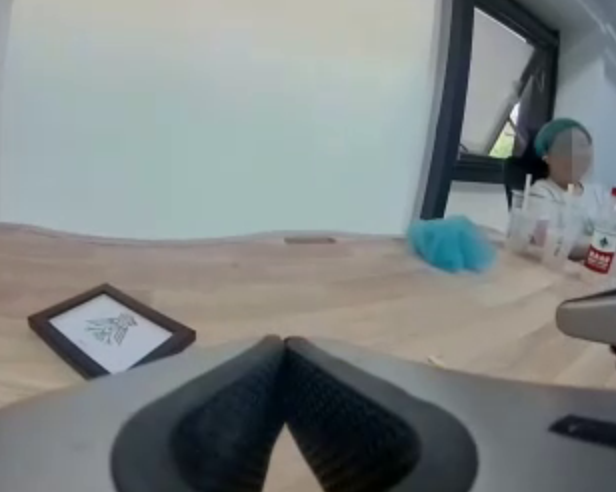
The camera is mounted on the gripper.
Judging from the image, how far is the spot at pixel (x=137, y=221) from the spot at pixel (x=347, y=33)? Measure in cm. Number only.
91.6
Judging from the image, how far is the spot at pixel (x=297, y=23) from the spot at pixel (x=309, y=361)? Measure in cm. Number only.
98.5
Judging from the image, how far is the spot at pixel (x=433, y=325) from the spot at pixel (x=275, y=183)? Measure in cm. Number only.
68.9
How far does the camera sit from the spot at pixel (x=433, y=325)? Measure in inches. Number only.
16.3
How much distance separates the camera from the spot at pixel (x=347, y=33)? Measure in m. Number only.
0.845
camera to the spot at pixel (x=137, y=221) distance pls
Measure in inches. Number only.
32.4
